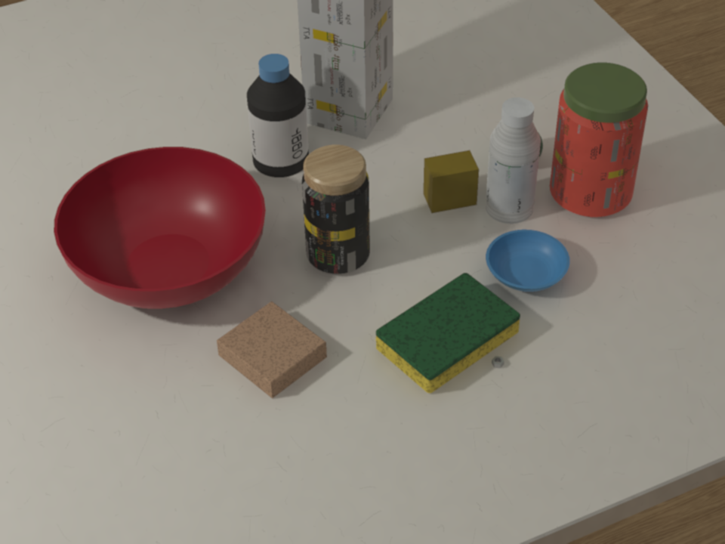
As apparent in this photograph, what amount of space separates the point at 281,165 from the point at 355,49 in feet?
0.46

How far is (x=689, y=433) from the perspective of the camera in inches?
45.52

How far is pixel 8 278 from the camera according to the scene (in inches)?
51.09

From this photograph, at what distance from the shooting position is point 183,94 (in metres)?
1.49

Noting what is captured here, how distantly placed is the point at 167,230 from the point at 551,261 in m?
0.38

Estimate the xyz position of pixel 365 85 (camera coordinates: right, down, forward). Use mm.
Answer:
(3, -192, 1382)

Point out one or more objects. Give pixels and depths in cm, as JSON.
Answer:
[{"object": "bottle", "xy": [277, 119], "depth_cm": 133.9}, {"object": "jar", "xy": [598, 139], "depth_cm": 126.8}]

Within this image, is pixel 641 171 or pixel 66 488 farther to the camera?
pixel 641 171

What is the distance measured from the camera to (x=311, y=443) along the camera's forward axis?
1155mm

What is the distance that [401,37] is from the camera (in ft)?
5.13

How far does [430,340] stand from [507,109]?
0.23 m

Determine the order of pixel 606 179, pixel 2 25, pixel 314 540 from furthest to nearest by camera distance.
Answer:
1. pixel 2 25
2. pixel 606 179
3. pixel 314 540

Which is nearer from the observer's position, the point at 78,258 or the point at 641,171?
the point at 78,258

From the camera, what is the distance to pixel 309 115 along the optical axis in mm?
1444

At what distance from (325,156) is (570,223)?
0.27m

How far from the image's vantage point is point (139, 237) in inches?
52.24

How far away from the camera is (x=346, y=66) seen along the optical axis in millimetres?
1375

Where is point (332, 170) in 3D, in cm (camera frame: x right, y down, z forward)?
(-2.7, -9.2, 122.2)
